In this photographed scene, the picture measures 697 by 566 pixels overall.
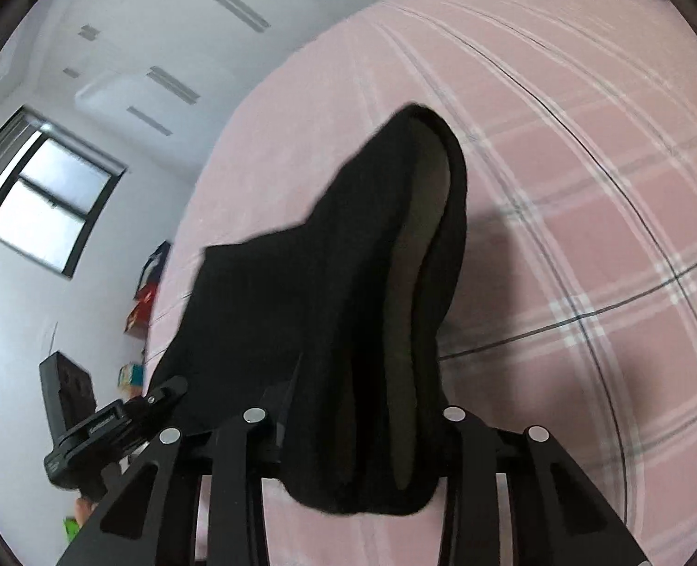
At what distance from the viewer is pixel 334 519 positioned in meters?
0.155

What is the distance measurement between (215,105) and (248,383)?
2340mm

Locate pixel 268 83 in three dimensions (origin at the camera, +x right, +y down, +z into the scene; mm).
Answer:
(-319, -789, 898)

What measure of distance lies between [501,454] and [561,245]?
0.465 feet

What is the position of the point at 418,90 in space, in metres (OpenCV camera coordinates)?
(0.084, -0.239, 0.289)

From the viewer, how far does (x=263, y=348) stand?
0.255 metres

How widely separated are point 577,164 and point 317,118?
0.393 m

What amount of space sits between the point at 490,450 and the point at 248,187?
50.3 centimetres

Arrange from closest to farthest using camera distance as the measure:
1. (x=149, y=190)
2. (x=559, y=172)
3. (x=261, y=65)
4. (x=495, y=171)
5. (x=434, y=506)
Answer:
1. (x=434, y=506)
2. (x=559, y=172)
3. (x=495, y=171)
4. (x=261, y=65)
5. (x=149, y=190)

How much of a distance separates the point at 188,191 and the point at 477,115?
286.0cm

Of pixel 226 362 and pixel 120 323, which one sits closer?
pixel 226 362

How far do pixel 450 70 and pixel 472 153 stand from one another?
6.85 inches

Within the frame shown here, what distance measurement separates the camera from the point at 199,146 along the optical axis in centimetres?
207.6

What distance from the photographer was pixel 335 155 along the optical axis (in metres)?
0.328

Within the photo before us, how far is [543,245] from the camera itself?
0.500ft

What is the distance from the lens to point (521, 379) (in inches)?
5.25

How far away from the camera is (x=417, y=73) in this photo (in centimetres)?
30.8

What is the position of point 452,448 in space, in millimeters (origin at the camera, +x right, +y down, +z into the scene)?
(31, 49, 71)

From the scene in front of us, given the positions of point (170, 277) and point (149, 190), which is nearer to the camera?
point (170, 277)

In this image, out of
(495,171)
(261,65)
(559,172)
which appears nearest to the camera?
(559,172)

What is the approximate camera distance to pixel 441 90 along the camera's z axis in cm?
26.5

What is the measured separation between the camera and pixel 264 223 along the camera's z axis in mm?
363

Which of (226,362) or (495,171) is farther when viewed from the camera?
(226,362)
